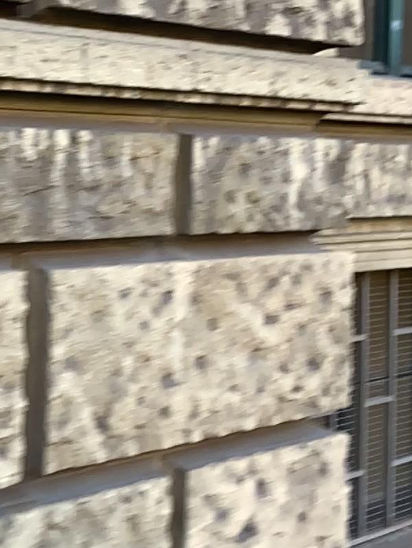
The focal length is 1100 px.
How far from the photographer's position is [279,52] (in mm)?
2860

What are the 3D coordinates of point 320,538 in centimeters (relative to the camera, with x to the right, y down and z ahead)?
(31, 72, 317)

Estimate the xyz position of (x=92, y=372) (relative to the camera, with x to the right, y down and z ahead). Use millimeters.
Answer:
(-255, 222, 2506)

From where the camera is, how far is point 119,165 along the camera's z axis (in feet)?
8.28

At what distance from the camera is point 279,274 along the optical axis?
292cm

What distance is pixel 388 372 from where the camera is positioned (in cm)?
426

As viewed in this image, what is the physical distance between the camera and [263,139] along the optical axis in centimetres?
290

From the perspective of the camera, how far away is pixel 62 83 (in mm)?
2379

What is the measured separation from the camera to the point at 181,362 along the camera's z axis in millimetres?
2716

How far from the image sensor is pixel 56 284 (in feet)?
7.86

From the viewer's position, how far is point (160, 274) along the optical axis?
2.63 meters

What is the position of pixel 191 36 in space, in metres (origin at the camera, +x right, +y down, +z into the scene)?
(-0.03, -0.57, 2.62)
